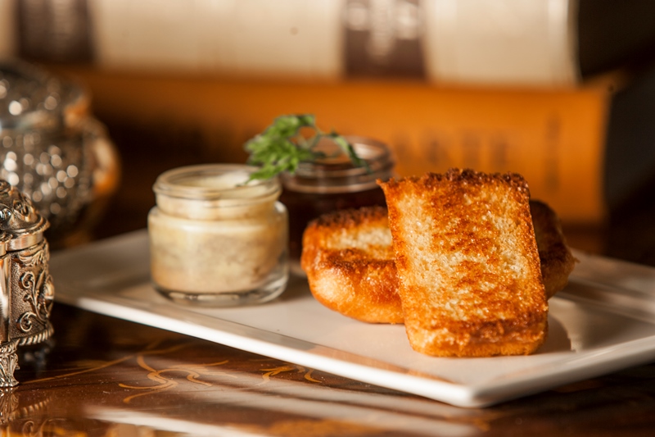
### Hey, which is nearer the camera, the jar of red jam near x=332, y=187 or the blurred book near x=384, y=116?
[a] the blurred book [b] the jar of red jam
b

### At what distance from the camera does the microgreen sprig appear?
[a] 32.9cm [b] 53.7cm
b

### Camera distance of the glass jar near x=219, y=236?
[a] 95.9cm [b] 50.9cm [c] 180.6cm
b

### Which one is farther, camera-wise: the second toast slice near x=467, y=264 or the spot at pixel x=570, y=109?
[a] the second toast slice near x=467, y=264 [b] the spot at pixel x=570, y=109
b

